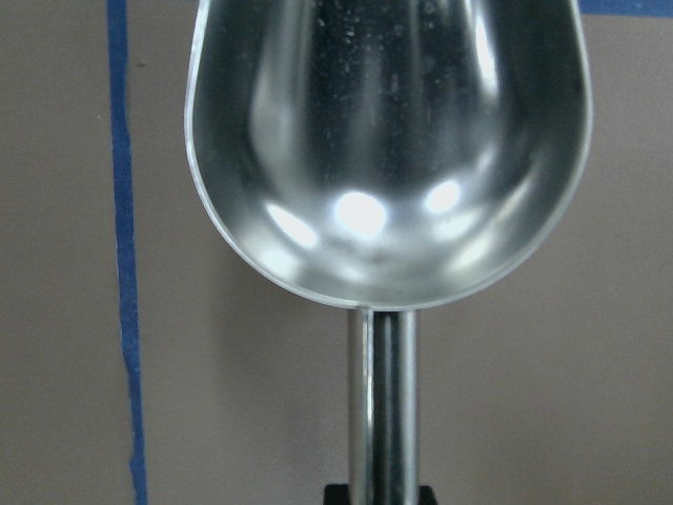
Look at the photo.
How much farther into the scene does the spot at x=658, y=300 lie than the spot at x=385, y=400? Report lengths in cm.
About 18.9 cm

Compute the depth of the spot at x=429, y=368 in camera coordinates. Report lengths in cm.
About 28.7 cm

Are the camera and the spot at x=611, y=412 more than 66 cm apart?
No

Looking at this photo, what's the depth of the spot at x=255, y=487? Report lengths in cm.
About 28.5 cm

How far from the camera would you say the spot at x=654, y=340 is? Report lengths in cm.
About 30.0 cm

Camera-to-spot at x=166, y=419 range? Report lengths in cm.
About 27.5 cm

